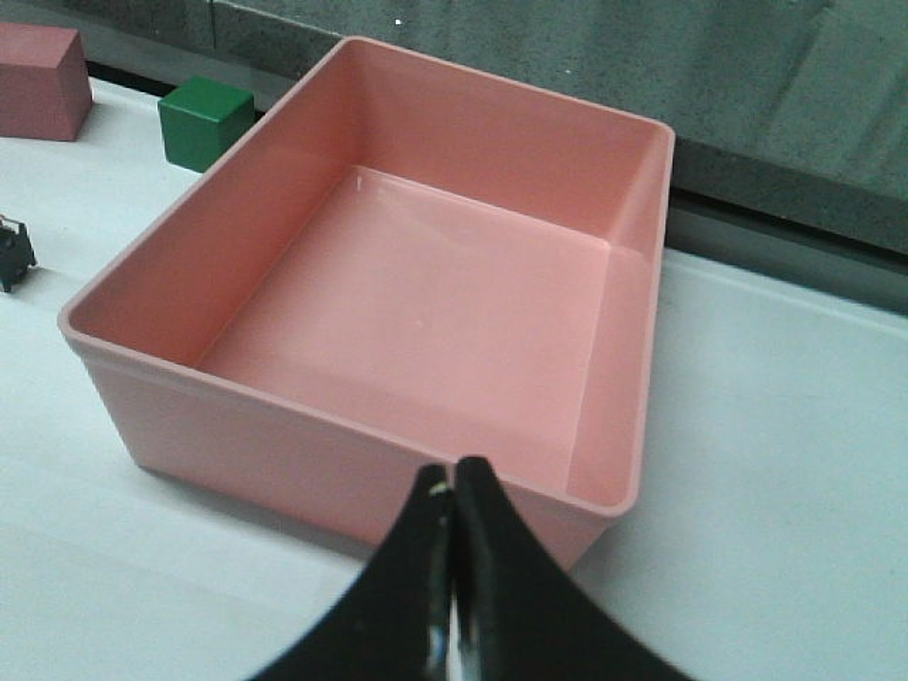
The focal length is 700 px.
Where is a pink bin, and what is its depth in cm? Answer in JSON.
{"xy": [407, 280], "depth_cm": 47.4}
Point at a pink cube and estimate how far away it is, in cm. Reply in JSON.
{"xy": [46, 92], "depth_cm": 49.4}
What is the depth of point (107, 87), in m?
0.579
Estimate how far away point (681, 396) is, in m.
0.445
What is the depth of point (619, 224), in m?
0.526
